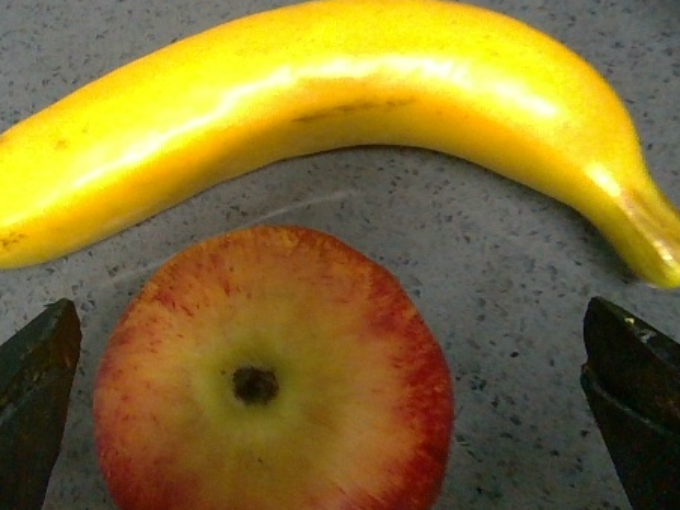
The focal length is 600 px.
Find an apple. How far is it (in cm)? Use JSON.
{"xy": [272, 393], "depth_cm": 9.4}
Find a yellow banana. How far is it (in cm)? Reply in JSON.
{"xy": [456, 79], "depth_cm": 14.6}
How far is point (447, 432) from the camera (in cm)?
9.8
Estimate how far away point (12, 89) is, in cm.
20.2
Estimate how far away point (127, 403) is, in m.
0.096
